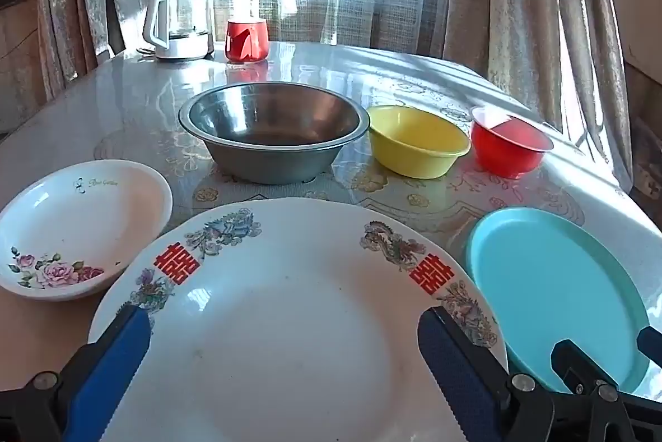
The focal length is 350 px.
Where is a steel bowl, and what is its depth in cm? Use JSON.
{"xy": [275, 132], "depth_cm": 37.2}
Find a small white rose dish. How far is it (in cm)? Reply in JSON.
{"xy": [73, 227], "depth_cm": 23.7}
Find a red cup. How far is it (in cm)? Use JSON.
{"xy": [248, 41], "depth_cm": 61.4}
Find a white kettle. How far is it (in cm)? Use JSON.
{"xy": [180, 25], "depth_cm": 66.1}
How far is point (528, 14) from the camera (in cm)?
72.6
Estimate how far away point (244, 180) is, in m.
0.307
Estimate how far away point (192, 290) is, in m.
0.180
